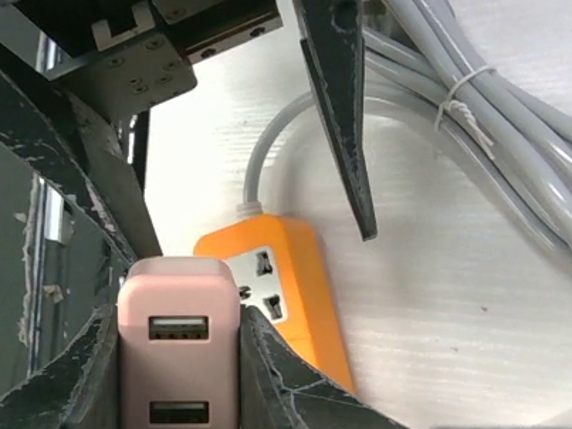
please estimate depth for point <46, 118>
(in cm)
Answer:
17.5 centimetres
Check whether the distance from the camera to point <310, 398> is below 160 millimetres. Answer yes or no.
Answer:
yes
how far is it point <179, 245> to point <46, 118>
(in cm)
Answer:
15.4 centimetres
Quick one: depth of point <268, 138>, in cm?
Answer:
30.6 centimetres
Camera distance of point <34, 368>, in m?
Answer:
0.337 metres
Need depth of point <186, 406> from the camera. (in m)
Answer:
0.125 metres
